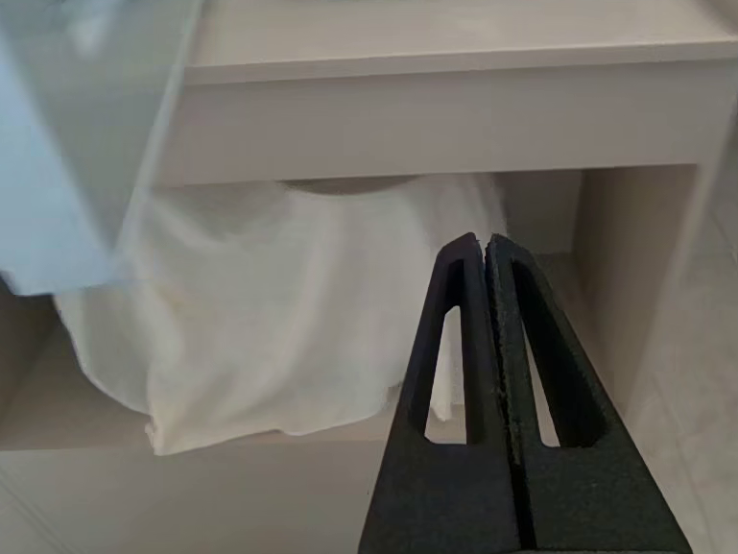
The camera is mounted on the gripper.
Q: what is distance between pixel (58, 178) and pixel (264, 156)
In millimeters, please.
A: Roughly 295 mm.
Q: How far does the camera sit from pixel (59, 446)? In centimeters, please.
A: I'd estimate 83.1 cm.
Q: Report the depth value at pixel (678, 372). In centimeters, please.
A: Its depth is about 124.9 cm.
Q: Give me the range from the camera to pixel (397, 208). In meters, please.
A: 0.646 m, roughly.
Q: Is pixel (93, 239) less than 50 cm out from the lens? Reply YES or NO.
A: YES
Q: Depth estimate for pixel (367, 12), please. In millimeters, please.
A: Somewhere near 504 mm.
